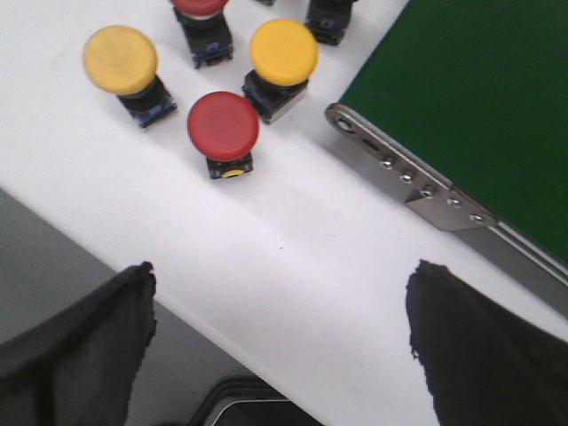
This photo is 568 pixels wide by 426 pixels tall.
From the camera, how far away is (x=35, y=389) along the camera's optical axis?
6.0 cm

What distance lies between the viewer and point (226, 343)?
0.29 metres

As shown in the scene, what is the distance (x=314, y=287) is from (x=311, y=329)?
0.093ft

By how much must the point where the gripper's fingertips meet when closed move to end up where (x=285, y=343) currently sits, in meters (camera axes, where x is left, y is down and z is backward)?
(-0.001, 0.066, -0.178)

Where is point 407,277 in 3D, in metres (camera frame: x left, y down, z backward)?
(-0.087, 0.058, -0.310)

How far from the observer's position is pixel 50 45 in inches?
11.92

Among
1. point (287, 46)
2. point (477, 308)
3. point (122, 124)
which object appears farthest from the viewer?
point (122, 124)

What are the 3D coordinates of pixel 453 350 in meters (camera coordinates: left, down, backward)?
(-0.036, 0.033, -0.093)

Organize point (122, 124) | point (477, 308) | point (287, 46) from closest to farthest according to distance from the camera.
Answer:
1. point (477, 308)
2. point (287, 46)
3. point (122, 124)

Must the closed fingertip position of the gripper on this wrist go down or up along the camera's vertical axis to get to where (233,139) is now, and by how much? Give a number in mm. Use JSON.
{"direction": "up", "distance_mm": 62}

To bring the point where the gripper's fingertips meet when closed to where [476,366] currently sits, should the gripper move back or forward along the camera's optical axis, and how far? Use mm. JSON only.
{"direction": "back", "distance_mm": 33}

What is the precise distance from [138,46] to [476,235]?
257 millimetres

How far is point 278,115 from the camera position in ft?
1.00

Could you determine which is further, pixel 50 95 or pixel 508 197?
pixel 50 95

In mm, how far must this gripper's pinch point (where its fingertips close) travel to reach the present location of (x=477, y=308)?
49

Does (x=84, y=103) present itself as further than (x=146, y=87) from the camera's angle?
Yes

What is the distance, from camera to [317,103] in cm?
31.9

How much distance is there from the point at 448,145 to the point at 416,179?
26mm

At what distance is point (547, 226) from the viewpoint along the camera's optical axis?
9.80 inches

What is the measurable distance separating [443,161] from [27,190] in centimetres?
26.0

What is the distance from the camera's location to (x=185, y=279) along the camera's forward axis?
29.2 cm

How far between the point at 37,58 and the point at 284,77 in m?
0.18

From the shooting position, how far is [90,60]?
229mm

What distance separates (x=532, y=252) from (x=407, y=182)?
8.2 cm

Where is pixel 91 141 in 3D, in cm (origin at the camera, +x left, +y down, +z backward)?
(13.0, -3.6, -29.7)

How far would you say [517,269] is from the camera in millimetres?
320

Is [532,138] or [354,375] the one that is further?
[354,375]
